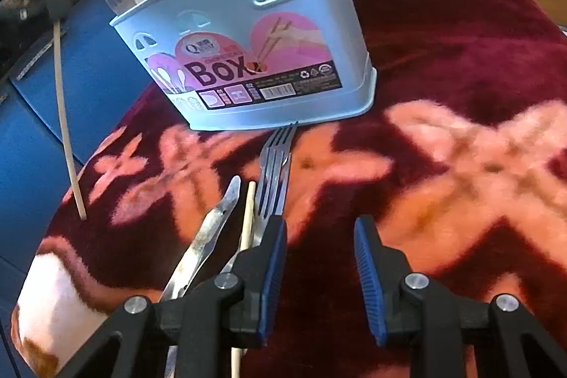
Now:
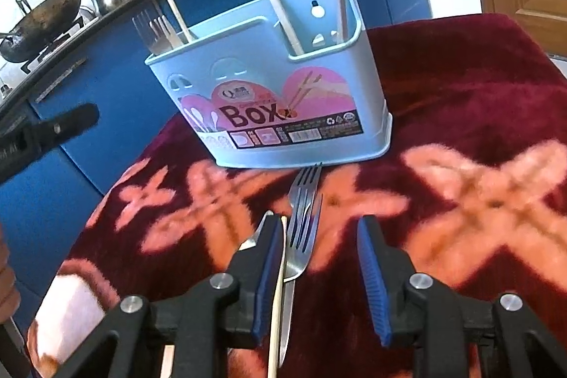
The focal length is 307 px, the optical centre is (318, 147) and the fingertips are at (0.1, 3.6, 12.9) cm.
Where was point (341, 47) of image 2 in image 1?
out of view
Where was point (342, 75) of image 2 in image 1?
[315, 21]
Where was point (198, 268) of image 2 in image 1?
[164, 239]
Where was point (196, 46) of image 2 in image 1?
out of view
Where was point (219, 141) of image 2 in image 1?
[189, 103]
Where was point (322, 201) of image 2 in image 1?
[294, 163]
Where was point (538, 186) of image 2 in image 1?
[541, 150]
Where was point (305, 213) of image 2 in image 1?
[275, 177]
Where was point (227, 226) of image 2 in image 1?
[194, 193]
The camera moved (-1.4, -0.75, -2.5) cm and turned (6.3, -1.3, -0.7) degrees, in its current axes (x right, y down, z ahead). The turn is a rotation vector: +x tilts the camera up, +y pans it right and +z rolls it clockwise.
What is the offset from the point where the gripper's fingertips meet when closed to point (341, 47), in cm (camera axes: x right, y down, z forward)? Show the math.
In image 1: out of view, so can't triangulate
Depth by eye ~ 19.4 cm
Right of the camera ~ 1.5 cm
Down from the camera ~ -6.6 cm
From the fingertips = (right, down, depth) - fingertips = (1.5, -6.6, 19.4) - (0.1, 3.6, 12.9) = (1.4, -10.2, 6.5) cm
Would closing now pinch that exact spot? no
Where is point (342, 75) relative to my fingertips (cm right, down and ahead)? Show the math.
In image 1: (315, 21)
Lens distortion: small
Corrected for the turn = (315, 21) rotated by (-6.3, 1.3, 0.7) degrees = (323, 59)
Disparity in x = 323 - 342 = -19 px
Pixels from centre = 323 - 318 = 5 px
Depth = (focal length * move right - pixels from centre * move ahead) / disparity = (307 * (-1.4) - 5 * (-2.5)) / (-19) = (-429.8 - (-12.5)) / (-19) = -417.3 / (-19) = 22.0 cm
Right of the camera ~ 1.8 cm
Down from the camera ~ -5.3 cm
From the fingertips = (right, down, depth) - fingertips = (1.8, -5.3, 22.0) - (0.1, 3.6, 12.9) = (1.7, -8.9, 9.1) cm
Would closing now pinch that exact spot? no
